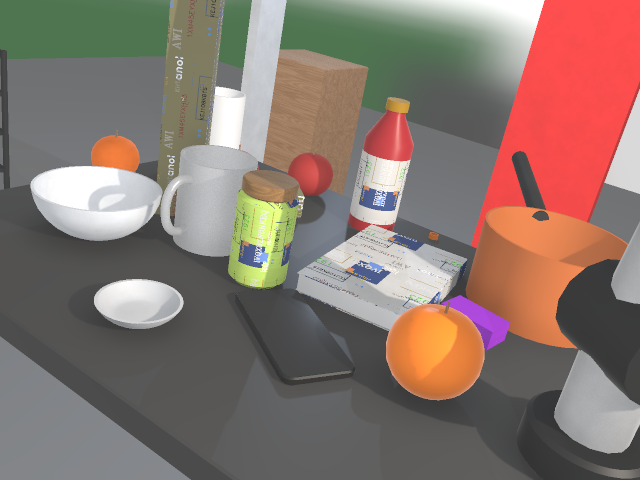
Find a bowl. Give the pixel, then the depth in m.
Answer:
(138,303), 0.600 m

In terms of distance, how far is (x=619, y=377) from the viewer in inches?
16.74

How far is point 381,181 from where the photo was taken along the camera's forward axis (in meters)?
0.839

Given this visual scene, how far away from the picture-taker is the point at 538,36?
78.80 inches

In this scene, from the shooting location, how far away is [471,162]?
15.341ft

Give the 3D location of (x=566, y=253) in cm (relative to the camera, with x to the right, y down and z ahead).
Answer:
(30.9, 1.7, 79.3)

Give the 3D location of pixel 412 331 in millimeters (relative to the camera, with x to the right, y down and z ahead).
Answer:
(76, 75, 522)

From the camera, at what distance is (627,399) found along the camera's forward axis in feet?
1.478

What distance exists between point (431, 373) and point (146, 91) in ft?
15.723

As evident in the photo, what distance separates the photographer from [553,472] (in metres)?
0.471

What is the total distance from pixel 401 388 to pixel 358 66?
2477 mm

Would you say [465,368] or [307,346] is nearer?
[465,368]

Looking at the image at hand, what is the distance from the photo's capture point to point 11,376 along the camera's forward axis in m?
1.710

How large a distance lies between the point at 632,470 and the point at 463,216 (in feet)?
10.361

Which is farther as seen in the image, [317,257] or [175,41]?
[317,257]

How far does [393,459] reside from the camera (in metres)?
0.474

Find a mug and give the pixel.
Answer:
[206,198]

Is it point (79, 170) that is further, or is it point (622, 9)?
point (622, 9)

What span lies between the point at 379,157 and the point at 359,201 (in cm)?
7.0
